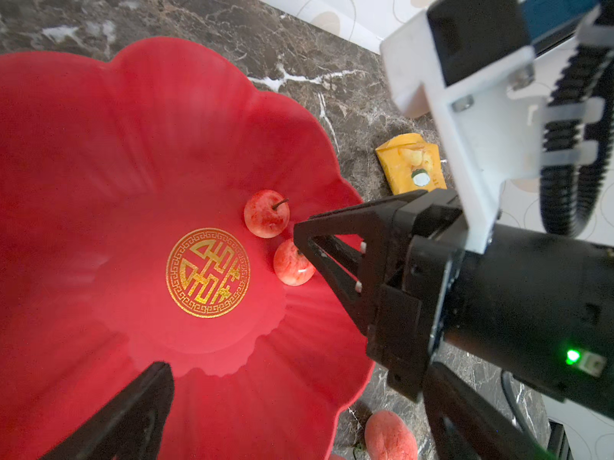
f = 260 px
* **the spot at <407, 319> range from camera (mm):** 96
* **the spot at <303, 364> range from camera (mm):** 187
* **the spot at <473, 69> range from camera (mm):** 96
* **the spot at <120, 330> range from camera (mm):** 143
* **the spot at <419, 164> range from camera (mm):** 371
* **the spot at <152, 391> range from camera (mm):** 80
